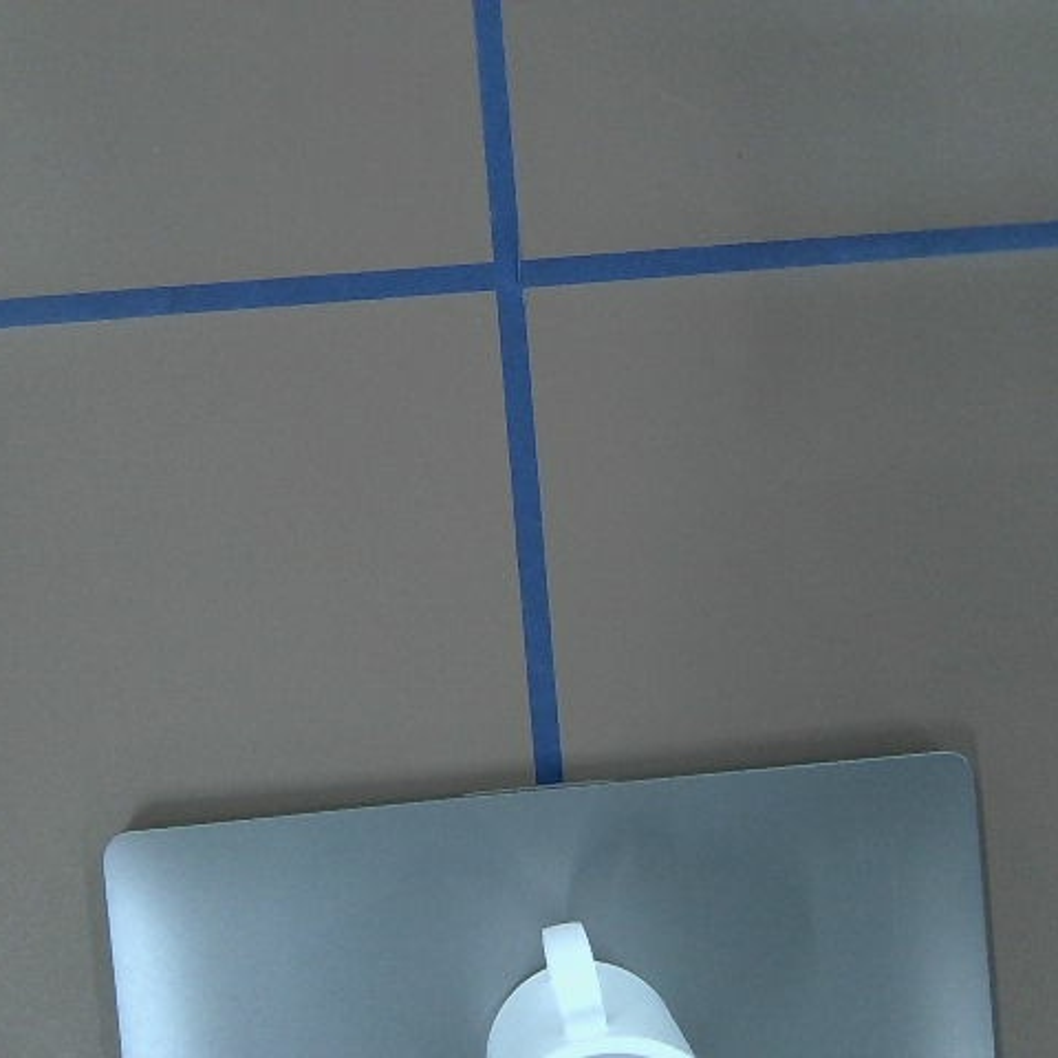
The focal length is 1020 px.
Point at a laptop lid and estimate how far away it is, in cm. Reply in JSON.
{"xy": [314, 929], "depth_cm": 35.6}
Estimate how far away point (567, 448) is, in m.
0.37
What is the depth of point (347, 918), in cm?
35.6
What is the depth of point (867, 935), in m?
0.36
